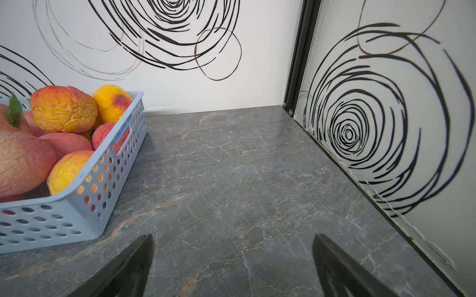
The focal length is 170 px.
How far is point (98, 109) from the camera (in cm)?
28.2
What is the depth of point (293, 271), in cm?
17.4
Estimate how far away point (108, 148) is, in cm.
21.8
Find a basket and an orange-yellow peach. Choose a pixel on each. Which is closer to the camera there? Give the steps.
Basket: at (68, 217), depth ≈ 16.4 cm
Orange-yellow peach: at (63, 107), depth ≈ 22.8 cm
Compare the depths: 16.4 < 22.8
Closer to the camera: basket
